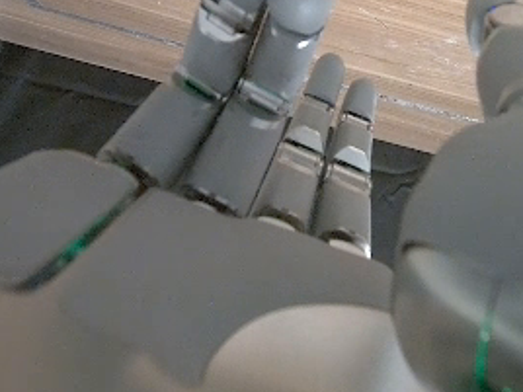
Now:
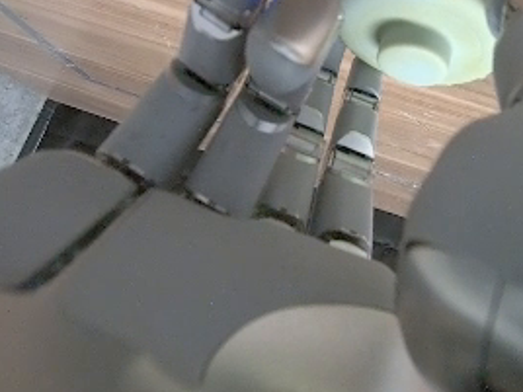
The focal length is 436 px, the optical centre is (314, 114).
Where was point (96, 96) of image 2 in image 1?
[46, 27]
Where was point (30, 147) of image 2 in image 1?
out of view
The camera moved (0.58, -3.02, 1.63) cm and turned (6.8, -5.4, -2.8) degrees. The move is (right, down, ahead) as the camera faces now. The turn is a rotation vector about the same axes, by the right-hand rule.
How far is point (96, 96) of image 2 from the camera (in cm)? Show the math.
Match in image 1: (46, 27)
Lens distortion: small, but non-square pixels can throw off triangulation
Depth ≈ 61.2 cm
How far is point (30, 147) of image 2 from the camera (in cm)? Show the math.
Match in image 1: out of view, so can't triangulate
Depth ≈ 79.6 cm
